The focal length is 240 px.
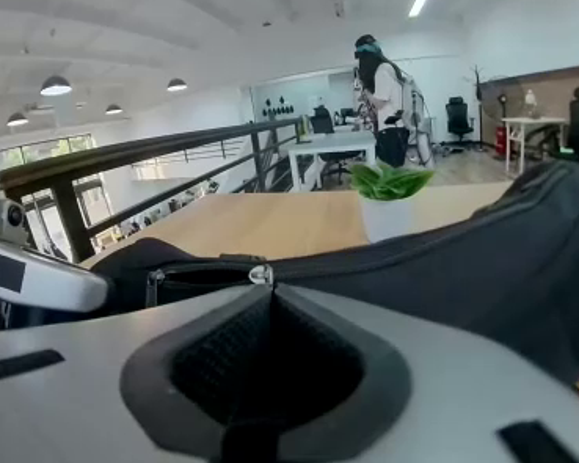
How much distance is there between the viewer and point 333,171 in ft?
12.13

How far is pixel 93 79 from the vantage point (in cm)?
433.0

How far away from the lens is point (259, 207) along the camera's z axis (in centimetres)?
71.5

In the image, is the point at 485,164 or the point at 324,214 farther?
the point at 485,164

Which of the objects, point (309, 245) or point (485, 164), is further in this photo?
point (485, 164)

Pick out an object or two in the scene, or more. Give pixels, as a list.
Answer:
- small metal zipper slider [258,277]

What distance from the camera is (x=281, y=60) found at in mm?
4984

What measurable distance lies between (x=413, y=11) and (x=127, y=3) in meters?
5.38

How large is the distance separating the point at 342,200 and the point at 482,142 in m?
5.07

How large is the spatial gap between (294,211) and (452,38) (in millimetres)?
6099

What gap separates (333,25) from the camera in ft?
14.04

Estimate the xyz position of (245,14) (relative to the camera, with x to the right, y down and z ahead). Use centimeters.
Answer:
(-96.3, -485.7, 387.0)

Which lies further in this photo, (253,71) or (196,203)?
(253,71)

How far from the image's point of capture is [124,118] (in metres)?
5.33

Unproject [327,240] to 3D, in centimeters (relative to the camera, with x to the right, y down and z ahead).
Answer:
(7.7, 2.0, 49.1)

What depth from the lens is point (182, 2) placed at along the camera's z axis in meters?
2.85

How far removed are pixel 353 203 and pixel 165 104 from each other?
22.227 ft

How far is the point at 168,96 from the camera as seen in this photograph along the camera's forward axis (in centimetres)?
524.2
